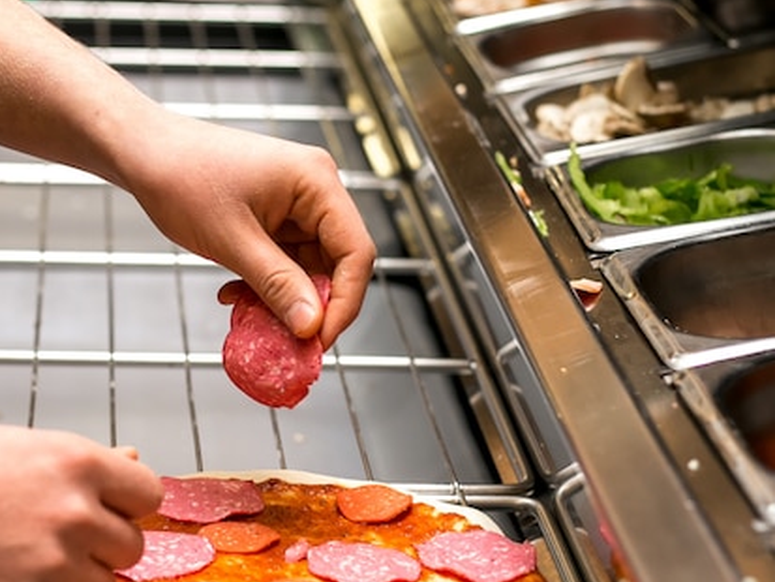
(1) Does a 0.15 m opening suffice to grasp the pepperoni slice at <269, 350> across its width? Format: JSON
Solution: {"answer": true}
